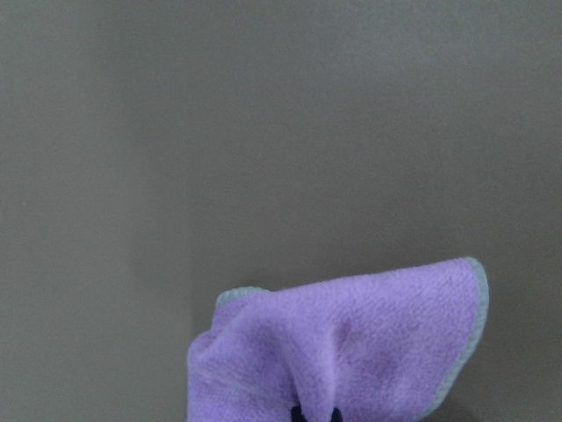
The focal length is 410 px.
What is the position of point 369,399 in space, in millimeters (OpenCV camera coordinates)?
(34, 75, 160)

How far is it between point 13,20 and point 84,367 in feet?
0.628

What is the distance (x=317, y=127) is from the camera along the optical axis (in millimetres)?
196

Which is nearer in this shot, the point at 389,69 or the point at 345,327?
the point at 345,327

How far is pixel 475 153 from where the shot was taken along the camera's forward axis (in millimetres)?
185

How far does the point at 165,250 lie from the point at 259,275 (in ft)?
0.167

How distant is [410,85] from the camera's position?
0.189 m

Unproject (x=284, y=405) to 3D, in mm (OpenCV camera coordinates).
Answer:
(1, 77, 159)

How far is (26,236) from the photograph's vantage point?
222 millimetres

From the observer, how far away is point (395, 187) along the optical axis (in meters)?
0.191

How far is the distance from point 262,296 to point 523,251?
11.9 cm

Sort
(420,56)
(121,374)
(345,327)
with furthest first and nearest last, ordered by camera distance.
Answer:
1. (121,374)
2. (420,56)
3. (345,327)

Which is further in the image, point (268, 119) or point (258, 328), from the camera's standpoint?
point (268, 119)

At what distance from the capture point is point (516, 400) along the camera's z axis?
185 mm

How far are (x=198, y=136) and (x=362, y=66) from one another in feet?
0.284

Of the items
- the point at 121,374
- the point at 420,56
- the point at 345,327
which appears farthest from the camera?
the point at 121,374

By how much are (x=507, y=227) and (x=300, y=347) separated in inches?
4.29

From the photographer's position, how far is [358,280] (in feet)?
0.534

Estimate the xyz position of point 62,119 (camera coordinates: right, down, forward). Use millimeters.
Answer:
(-117, -48, 216)

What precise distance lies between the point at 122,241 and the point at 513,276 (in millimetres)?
191

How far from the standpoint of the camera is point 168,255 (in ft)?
0.686

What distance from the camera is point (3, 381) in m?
0.224

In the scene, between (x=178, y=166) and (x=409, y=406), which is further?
(x=178, y=166)
